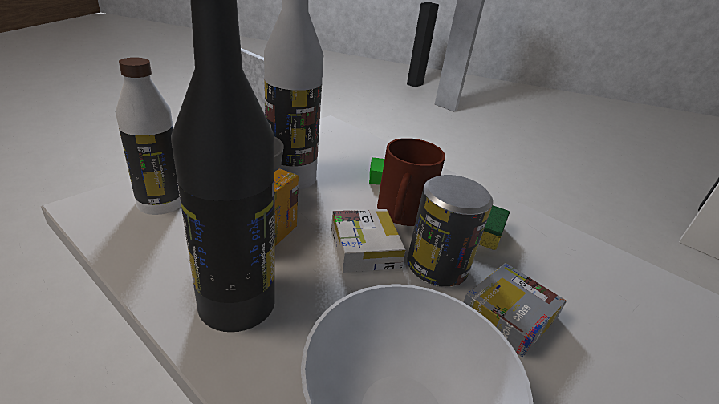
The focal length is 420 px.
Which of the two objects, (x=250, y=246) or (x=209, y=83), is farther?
(x=250, y=246)

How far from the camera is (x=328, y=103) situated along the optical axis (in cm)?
276.8

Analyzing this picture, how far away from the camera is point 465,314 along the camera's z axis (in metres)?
0.36

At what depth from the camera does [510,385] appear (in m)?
0.32

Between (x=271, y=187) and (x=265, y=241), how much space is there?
5.0 cm

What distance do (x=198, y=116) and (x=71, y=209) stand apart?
13.57 inches

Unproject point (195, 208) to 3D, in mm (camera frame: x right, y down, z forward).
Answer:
(-125, 5, 319)

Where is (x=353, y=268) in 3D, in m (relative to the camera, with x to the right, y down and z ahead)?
(-0.007, 0.077, 0.476)

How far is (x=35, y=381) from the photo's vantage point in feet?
3.33

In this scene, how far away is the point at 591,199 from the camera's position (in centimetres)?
206.4

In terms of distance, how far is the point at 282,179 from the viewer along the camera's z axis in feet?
1.58

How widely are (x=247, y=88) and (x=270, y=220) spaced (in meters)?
0.11

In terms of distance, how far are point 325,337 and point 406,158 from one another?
1.046 ft

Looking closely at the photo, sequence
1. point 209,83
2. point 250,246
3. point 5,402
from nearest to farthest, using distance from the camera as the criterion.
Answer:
1. point 209,83
2. point 250,246
3. point 5,402

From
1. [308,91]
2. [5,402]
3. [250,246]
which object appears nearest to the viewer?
[250,246]

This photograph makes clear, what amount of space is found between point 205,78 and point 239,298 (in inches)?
7.57

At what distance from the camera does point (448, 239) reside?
0.43m

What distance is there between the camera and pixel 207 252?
0.34 meters

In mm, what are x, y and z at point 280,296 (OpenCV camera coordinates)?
(-83, 100, 437)

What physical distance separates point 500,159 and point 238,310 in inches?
85.98

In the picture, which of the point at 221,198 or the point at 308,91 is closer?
the point at 221,198

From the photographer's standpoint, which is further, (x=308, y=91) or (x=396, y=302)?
(x=308, y=91)

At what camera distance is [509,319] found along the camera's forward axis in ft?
1.34
